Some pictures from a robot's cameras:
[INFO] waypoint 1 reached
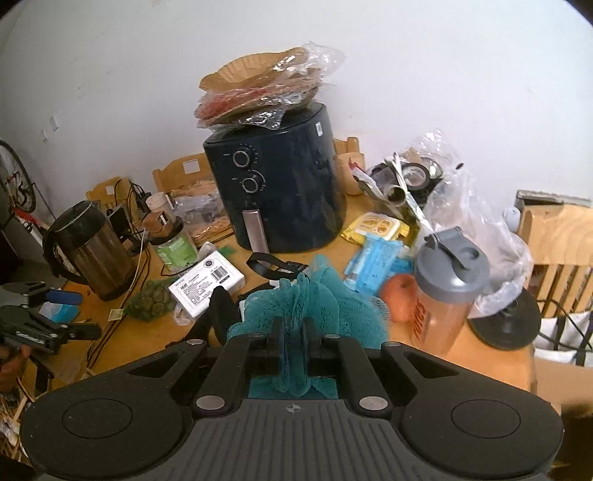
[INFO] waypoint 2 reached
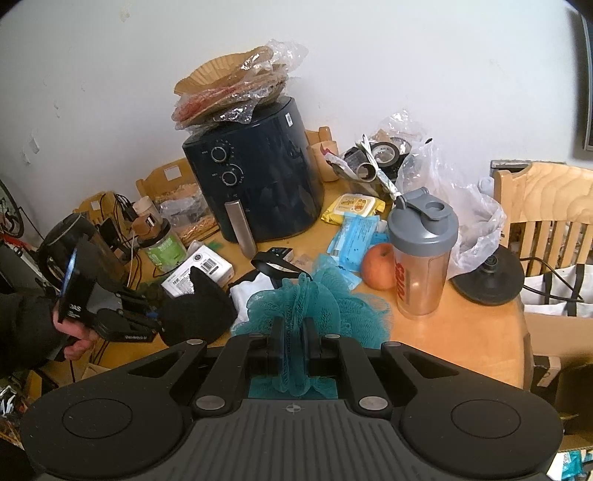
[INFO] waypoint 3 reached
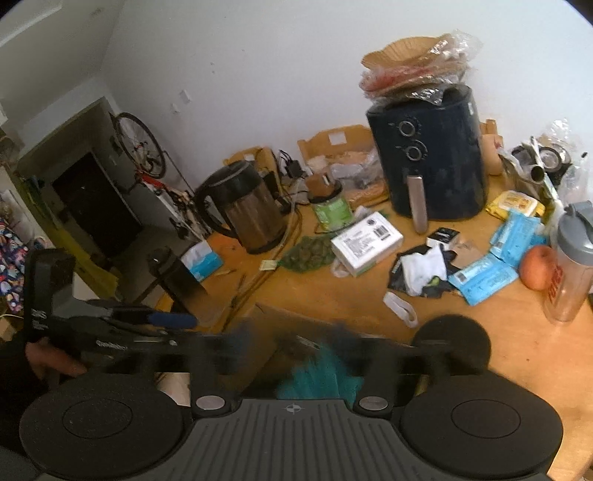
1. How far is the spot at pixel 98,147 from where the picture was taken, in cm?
About 334.8 centimeters
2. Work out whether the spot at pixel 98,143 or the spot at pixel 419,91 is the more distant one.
The spot at pixel 98,143
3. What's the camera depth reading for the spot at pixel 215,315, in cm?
About 64.2 centimeters
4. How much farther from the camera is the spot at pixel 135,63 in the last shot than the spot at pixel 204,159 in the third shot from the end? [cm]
47.4 centimeters
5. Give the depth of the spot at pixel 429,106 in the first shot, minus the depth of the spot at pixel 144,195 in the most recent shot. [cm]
-269.5 centimeters
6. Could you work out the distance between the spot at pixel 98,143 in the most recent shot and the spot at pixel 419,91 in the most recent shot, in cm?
About 453.0 centimeters
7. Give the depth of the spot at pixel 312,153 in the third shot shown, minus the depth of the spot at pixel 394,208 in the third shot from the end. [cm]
56.6 centimeters
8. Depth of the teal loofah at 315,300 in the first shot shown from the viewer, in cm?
About 14.2 centimeters
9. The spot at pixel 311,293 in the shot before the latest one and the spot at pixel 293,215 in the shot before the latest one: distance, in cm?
About 44.5 centimeters
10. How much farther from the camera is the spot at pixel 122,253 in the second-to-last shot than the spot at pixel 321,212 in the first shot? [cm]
25.2 centimeters
